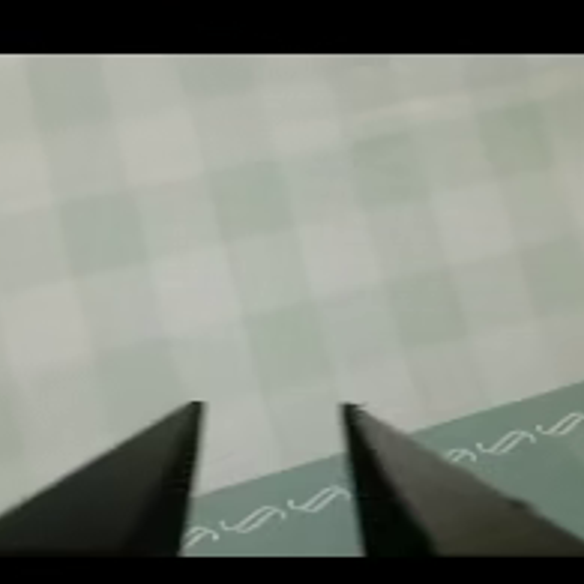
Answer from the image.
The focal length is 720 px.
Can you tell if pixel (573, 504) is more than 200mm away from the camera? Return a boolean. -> true
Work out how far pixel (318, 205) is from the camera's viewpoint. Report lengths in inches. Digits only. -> 15.0
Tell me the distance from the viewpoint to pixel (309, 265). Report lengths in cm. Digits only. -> 37.6
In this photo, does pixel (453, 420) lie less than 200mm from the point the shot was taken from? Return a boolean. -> false
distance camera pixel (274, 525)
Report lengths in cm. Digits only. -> 35.0
